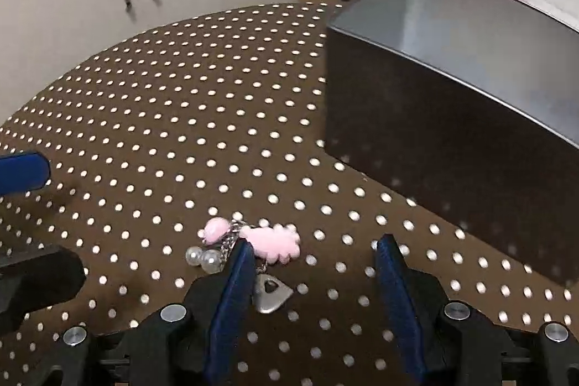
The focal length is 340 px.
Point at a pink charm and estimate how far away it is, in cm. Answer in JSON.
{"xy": [276, 243], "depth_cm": 12.9}
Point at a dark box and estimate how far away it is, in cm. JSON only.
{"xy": [463, 98], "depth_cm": 9.5}
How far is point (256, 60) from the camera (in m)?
0.210
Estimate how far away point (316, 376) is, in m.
0.105
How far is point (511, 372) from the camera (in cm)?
6.0
